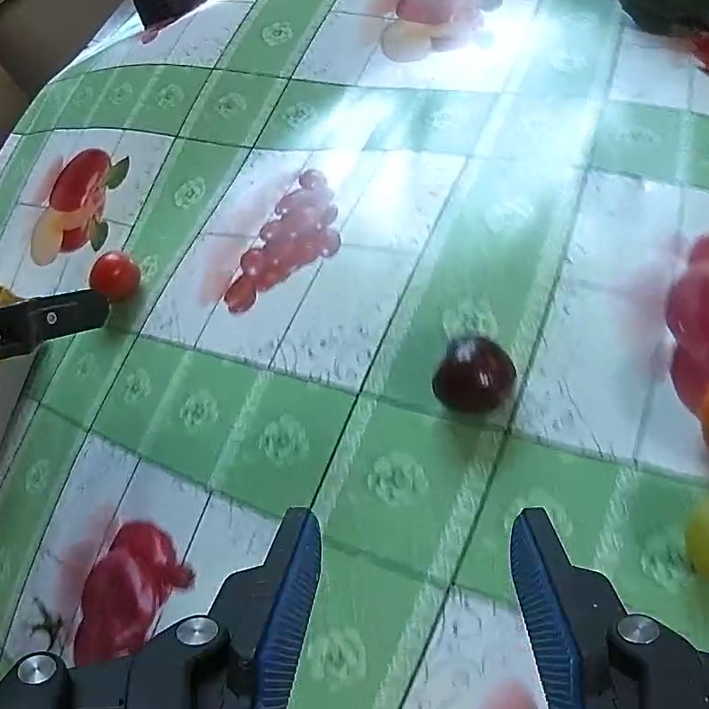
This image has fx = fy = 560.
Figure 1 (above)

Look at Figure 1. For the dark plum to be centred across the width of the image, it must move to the left.
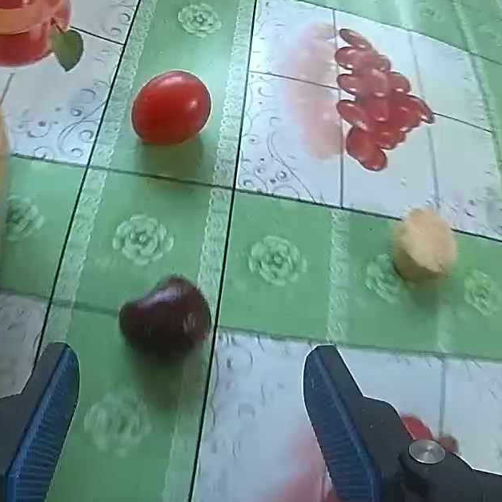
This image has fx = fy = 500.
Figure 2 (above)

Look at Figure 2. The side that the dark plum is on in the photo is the left.
